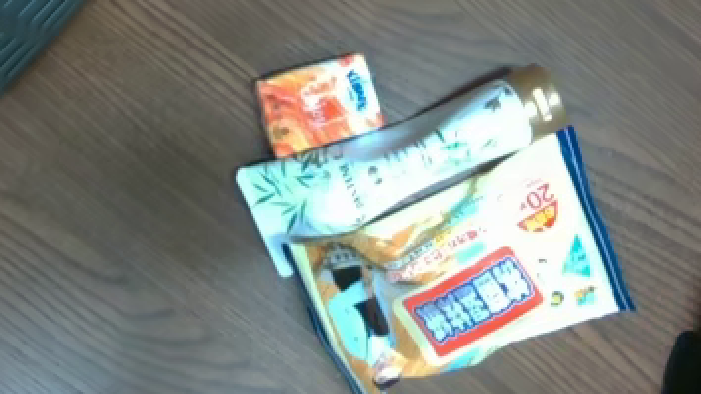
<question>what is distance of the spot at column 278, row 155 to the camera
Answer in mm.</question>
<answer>414 mm</answer>
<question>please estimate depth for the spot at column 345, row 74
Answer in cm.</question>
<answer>41.3 cm</answer>
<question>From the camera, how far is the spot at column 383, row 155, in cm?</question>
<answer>41.0 cm</answer>
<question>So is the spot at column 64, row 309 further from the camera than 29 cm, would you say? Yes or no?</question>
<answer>Yes</answer>
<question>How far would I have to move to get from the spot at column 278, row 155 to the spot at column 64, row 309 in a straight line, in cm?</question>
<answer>17.7 cm</answer>
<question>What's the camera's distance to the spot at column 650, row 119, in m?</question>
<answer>0.476 m</answer>
